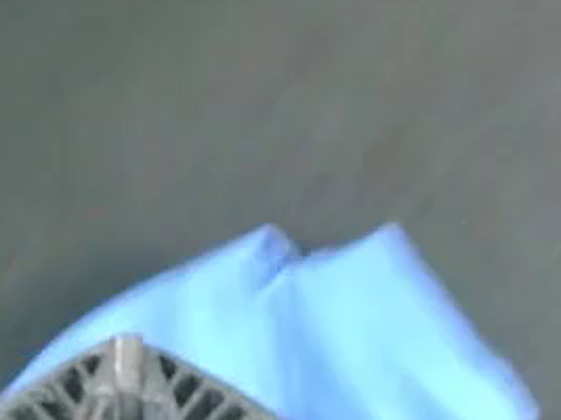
> Checking: how far is the spot at column 490, row 219 from my camera right now, in cm?
Relative to the camera, the spot at column 490, row 219 sits at a depth of 22.1 centimeters.
> From this vantage point, how far off is the spot at column 234, row 7, in cm?
The range from the camera to the spot at column 234, row 7 is 23.8 centimeters.
> camera to the spot at column 499, row 32 distance pls
I need it in cm.
In this image, the depth of the spot at column 499, row 32 is roughly 23.4 centimeters.
> distance from camera to the spot at column 326, row 135, in cm?
The estimated depth of the spot at column 326, row 135 from the camera is 22.7 centimeters.
> Report the depth value at the spot at column 200, row 82. I need it in cm.
From the viewpoint of this photo, the spot at column 200, row 82 is 23.2 centimeters away.
> How far into the scene is the spot at column 528, row 393, counting from the camera, in cm?
The distance from the camera to the spot at column 528, row 393 is 20.9 centimeters.
> Let me know the depth of the spot at column 26, row 299. I need it in cm.
From the viewpoint of this photo, the spot at column 26, row 299 is 21.6 centimeters away.
